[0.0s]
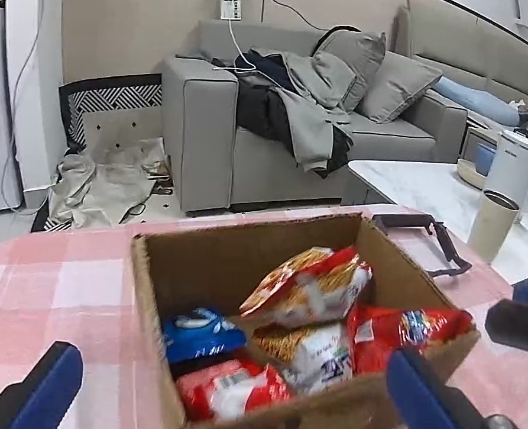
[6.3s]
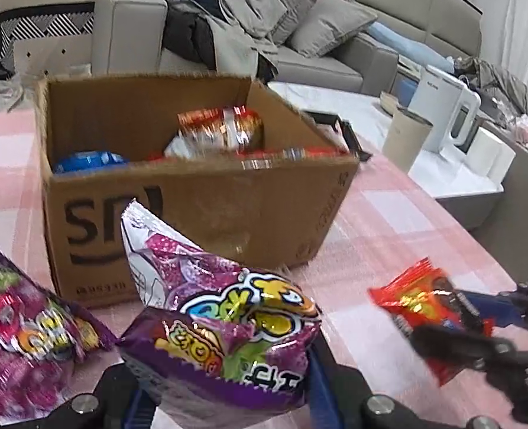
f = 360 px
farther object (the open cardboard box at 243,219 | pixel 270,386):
the open cardboard box at 243,219
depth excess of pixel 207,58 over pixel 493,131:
24 cm
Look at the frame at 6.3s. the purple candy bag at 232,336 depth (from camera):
9 cm
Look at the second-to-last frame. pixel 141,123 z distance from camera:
234 cm
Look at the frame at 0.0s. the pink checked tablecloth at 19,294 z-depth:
41 cm
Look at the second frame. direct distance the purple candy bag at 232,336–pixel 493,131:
165 cm
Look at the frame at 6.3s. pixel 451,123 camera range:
120 cm
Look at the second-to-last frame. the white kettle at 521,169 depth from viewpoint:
101 cm
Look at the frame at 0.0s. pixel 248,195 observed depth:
183 cm
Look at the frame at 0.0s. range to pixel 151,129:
239 cm
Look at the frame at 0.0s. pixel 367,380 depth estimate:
22 cm
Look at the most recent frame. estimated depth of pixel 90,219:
22 cm
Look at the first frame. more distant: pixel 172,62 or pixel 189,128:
pixel 172,62
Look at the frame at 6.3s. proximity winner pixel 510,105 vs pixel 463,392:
pixel 463,392
